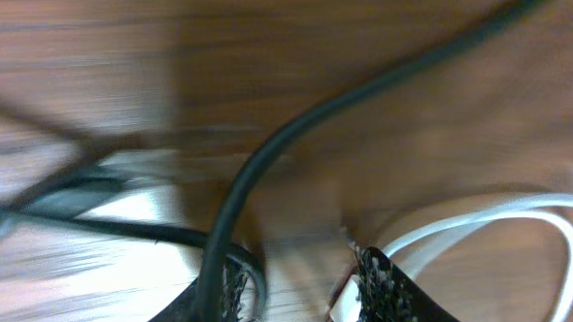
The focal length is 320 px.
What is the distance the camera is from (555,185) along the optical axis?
105 millimetres

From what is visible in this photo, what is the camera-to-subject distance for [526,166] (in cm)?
10.2

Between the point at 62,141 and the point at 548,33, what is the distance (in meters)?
0.14

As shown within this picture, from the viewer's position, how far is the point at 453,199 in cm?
10.0

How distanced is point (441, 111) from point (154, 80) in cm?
7.9

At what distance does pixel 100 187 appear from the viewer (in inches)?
3.30

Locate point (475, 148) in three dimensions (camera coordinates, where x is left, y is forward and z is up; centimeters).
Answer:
(-5.9, 9.7, 0.4)

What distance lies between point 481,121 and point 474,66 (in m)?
0.02

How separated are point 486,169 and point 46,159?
12.6 cm

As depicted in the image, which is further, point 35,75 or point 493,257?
point 493,257

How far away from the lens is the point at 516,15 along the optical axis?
0.282 ft

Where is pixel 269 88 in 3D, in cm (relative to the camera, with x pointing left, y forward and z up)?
(0.4, 8.3, 1.9)

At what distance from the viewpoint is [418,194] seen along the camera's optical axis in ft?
0.32

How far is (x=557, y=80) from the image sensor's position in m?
0.09

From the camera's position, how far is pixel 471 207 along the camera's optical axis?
101mm

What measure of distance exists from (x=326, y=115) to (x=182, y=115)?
38 millimetres

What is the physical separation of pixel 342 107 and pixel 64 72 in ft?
0.23

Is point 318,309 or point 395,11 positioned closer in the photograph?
point 395,11

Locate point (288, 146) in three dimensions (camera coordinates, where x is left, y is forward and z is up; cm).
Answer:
(-0.1, 8.7, 0.4)

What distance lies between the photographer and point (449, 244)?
0.10 meters
